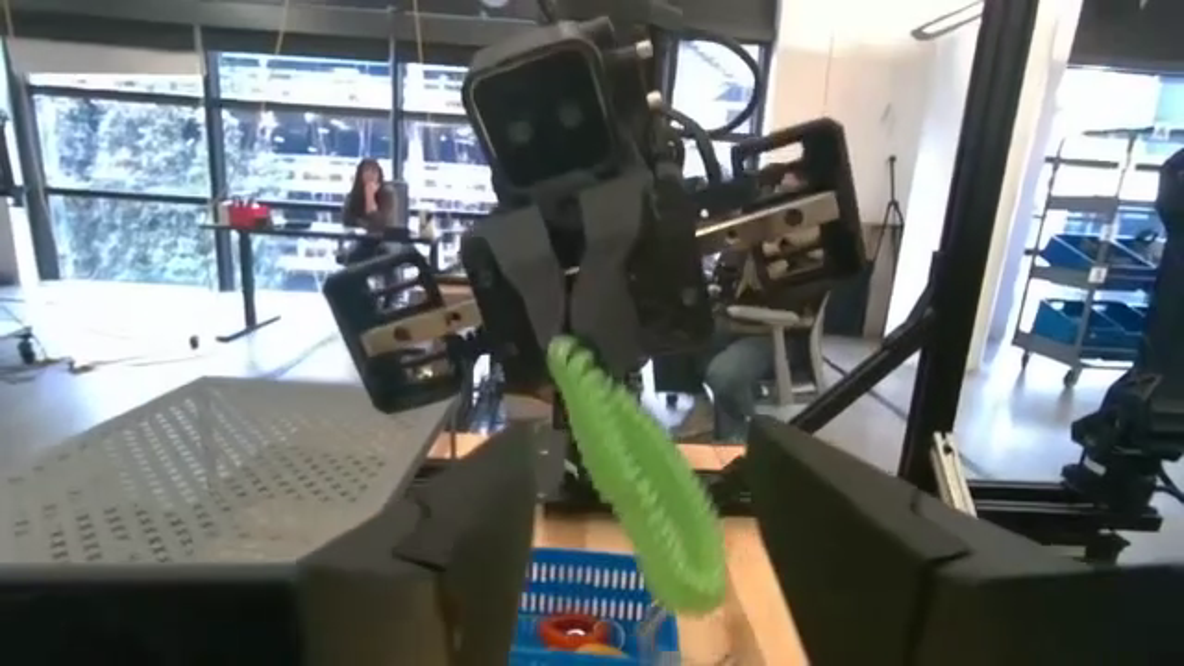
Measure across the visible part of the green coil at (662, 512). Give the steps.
Physical span ≈ 6.3 cm
Endpoints: (570, 339), (713, 607)
Apparent span = √((713 - 570)² + (607 - 339)²) = 304 px
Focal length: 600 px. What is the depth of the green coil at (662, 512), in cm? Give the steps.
Depth = focal length · physical span / apparent span = 600 · 6.3 / 304 = 12.4 cm
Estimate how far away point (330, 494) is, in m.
0.343
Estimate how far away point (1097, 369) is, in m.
3.695
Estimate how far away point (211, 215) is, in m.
4.143
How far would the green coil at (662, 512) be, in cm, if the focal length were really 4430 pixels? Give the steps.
Depth = focal length · physical span / apparent span = 4430 · 6.3 / 304 = 91.8 cm
